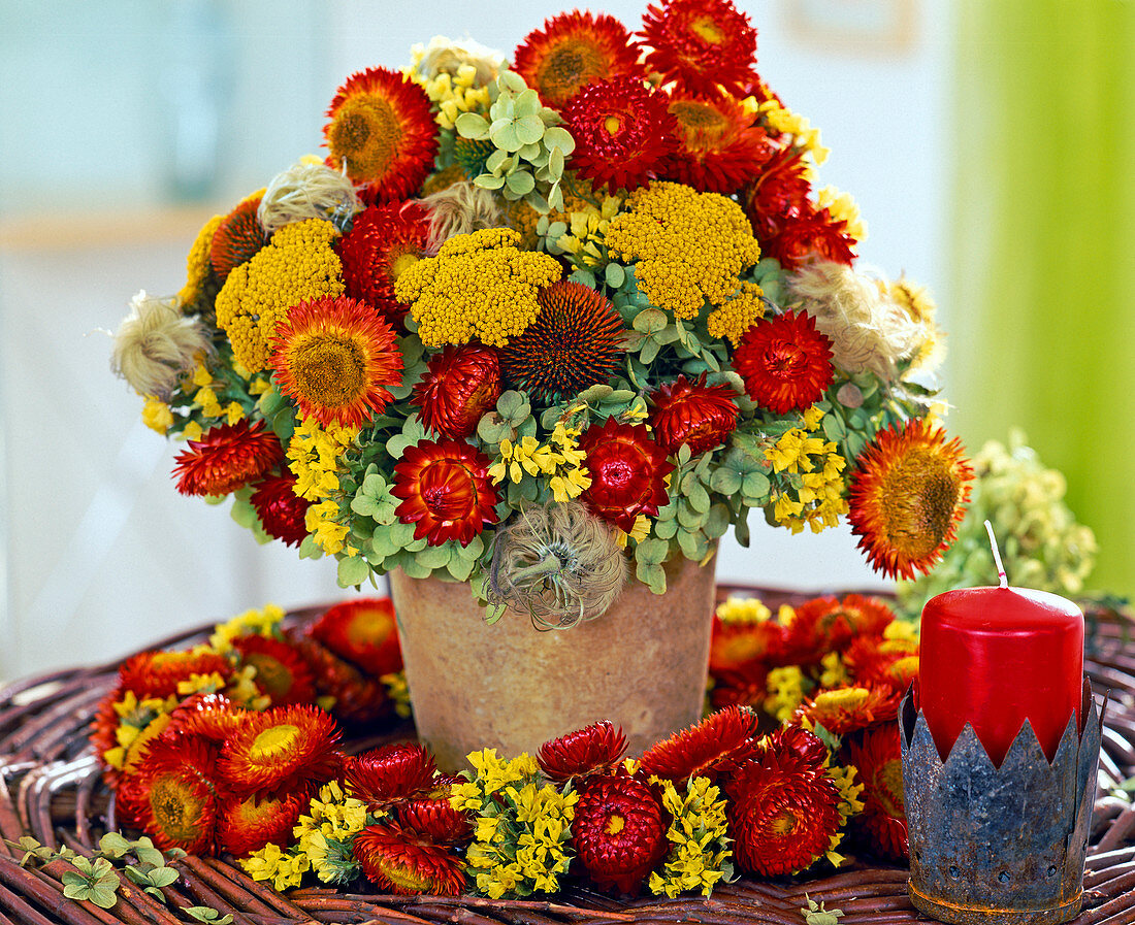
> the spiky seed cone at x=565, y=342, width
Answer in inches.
The true width of the spiky seed cone at x=565, y=342 is 1.9 inches.
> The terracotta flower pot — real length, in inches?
End to end, the terracotta flower pot spans about 5.0 inches.
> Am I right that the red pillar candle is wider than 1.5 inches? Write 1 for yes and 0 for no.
1
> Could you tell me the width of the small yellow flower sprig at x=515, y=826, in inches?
The small yellow flower sprig at x=515, y=826 is approximately 1.7 inches in width.
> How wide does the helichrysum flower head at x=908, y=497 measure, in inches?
The helichrysum flower head at x=908, y=497 has a width of 2.6 inches.
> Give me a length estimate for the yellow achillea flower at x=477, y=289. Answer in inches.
The longest side of the yellow achillea flower at x=477, y=289 is approximately 2.5 inches.
